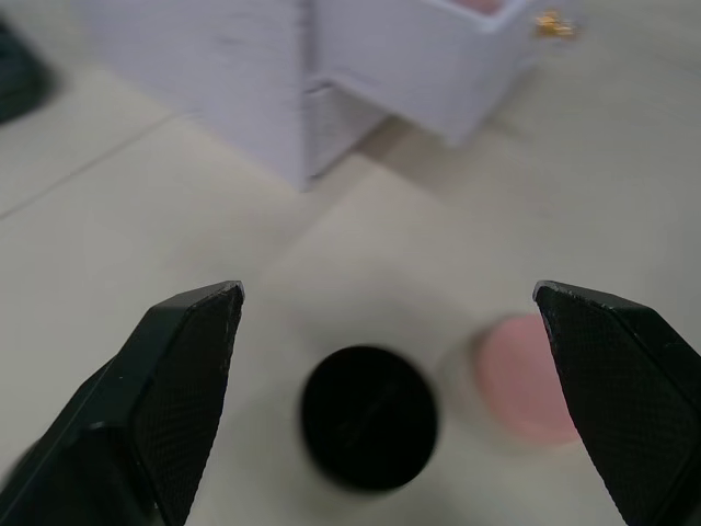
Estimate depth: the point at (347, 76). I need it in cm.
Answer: Around 19.5 centimeters.
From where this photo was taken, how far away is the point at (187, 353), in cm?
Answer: Around 7.0 centimeters.
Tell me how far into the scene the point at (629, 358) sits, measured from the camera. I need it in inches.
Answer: It's roughly 2.7 inches from the lens.
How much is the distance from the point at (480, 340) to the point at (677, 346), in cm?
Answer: It's about 14.5 centimeters.
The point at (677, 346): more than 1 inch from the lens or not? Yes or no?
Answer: Yes.
